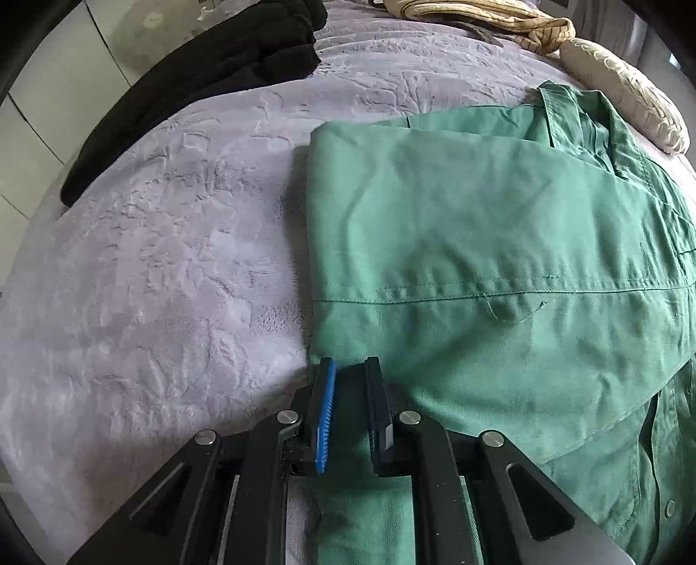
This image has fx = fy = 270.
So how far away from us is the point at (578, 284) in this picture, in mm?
107 mm
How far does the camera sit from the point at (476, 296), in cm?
11.5 cm
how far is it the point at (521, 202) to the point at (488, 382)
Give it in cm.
10.0 cm
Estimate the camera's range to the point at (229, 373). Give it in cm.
11.1 cm
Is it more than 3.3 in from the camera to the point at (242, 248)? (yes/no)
yes
